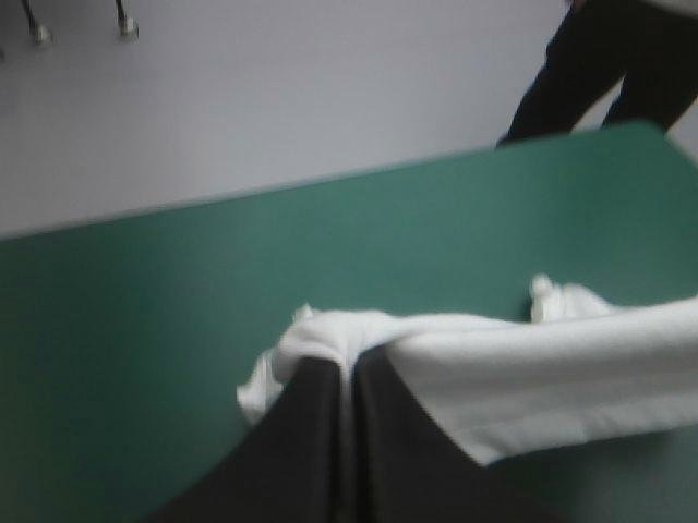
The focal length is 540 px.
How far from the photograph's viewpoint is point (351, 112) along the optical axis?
2.161 meters

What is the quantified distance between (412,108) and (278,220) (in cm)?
163.4

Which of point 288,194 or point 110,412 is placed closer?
point 110,412

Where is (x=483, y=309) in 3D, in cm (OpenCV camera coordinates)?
(15.8, 8.6, 61.2)

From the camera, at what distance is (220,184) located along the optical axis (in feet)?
6.076

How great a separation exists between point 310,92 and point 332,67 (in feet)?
0.713

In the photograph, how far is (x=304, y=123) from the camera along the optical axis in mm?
2098

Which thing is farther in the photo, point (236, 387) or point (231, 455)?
point (236, 387)

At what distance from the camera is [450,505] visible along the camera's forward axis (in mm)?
61

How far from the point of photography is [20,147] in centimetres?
192.5

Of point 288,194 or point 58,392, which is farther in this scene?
point 288,194

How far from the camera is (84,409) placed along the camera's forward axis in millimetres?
510

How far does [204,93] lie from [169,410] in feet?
6.209

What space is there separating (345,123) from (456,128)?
1.433 ft

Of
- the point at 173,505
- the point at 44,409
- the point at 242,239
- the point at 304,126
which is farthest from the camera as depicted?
the point at 304,126

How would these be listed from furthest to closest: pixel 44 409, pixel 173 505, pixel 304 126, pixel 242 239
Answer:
pixel 304 126
pixel 242 239
pixel 44 409
pixel 173 505

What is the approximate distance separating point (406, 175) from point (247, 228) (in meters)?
0.236

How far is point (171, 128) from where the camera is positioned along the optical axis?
2.045 meters

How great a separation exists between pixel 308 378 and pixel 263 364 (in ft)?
1.535

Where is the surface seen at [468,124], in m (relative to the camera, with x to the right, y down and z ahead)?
(0.491, -0.437, 2.141)

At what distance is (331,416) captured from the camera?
8.7cm

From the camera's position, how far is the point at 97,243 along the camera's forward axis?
639mm

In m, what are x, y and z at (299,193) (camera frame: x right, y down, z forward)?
(-0.060, -0.055, 0.718)
